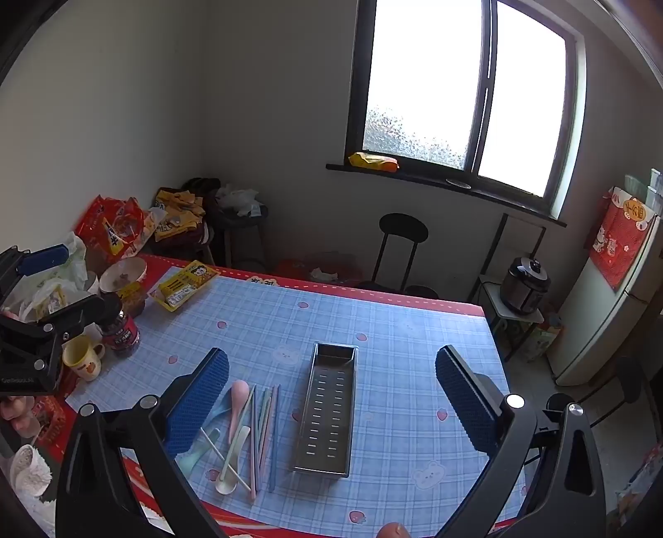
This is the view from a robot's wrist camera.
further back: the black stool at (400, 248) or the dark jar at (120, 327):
the black stool
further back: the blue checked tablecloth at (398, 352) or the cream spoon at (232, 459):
the blue checked tablecloth
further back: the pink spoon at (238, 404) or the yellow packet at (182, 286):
the yellow packet
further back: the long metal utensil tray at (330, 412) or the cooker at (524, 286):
the cooker
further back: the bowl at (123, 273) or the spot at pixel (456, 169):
the spot at pixel (456, 169)
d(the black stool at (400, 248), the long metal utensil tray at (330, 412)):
1.11 m
